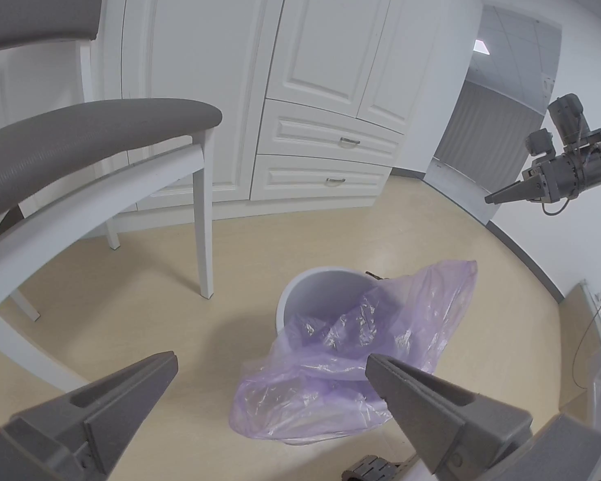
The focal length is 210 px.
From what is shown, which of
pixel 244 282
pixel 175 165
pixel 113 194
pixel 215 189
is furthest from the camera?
pixel 215 189

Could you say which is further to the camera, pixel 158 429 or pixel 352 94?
pixel 352 94

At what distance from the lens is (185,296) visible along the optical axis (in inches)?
19.19

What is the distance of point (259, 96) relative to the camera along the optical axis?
1.824ft

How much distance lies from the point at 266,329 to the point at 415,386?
0.477m

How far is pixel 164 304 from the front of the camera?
0.449 m

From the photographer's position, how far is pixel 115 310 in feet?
1.260

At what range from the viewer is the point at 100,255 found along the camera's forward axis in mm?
484

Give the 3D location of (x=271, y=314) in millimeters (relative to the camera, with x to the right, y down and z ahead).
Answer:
(-73, 191, 525)

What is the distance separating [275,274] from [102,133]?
22.33 inches

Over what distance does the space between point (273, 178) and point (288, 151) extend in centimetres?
11.6

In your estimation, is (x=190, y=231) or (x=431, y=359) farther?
(x=190, y=231)

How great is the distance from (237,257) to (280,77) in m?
0.576

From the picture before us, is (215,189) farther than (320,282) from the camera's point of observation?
Yes

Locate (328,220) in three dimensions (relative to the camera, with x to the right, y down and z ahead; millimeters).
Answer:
(133, -96, 993)

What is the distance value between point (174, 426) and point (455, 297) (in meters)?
0.526

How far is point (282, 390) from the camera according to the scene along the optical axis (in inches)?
6.49

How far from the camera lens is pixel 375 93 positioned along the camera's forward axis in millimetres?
754

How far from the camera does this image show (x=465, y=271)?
0.962 ft

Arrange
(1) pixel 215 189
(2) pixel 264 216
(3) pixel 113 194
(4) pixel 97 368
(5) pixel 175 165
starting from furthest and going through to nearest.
1. (2) pixel 264 216
2. (1) pixel 215 189
3. (4) pixel 97 368
4. (5) pixel 175 165
5. (3) pixel 113 194

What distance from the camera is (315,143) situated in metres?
0.770

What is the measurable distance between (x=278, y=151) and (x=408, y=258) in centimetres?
72.6

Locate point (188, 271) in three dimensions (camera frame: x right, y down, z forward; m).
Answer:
(-0.322, 0.089, 0.551)
